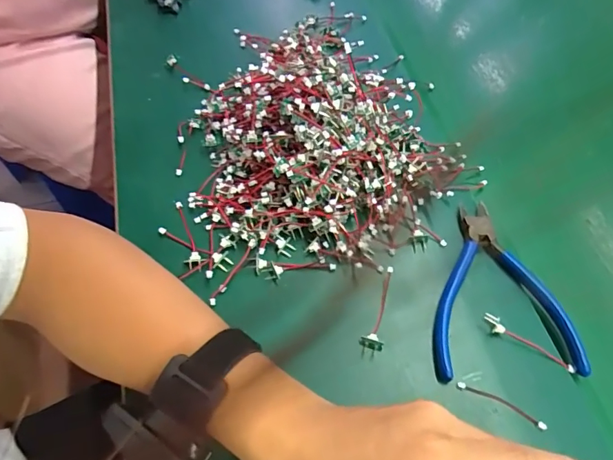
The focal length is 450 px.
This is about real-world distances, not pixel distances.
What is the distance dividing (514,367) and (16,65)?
0.666 m

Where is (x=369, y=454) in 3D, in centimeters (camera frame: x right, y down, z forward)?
(2.9, 10.1, 20.5)

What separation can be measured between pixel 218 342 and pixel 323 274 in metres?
0.114

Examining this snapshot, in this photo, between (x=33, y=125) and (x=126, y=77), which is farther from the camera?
(x=33, y=125)

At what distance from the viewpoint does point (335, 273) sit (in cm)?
34.8

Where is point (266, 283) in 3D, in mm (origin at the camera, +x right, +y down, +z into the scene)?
(-30, 40, 344)

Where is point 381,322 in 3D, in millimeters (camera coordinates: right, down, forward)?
(55, 67, 328)

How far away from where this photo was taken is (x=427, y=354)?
0.322m

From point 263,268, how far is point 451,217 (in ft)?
0.525

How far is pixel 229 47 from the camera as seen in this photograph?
526 mm

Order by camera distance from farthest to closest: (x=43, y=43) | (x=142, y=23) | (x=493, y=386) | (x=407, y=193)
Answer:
1. (x=43, y=43)
2. (x=142, y=23)
3. (x=407, y=193)
4. (x=493, y=386)

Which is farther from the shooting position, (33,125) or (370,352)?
(33,125)

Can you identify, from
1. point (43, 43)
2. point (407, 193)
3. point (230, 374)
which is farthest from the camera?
point (43, 43)

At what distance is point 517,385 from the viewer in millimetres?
306

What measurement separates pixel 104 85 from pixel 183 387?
19.97 inches

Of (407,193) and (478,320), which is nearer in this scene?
(478,320)

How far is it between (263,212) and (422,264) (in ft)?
0.429

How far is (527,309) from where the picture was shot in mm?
336

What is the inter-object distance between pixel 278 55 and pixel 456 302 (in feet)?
0.977

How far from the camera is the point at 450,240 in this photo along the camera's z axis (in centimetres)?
36.4

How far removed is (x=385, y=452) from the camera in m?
0.203

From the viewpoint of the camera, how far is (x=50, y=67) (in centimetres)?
60.9

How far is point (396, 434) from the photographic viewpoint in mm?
207
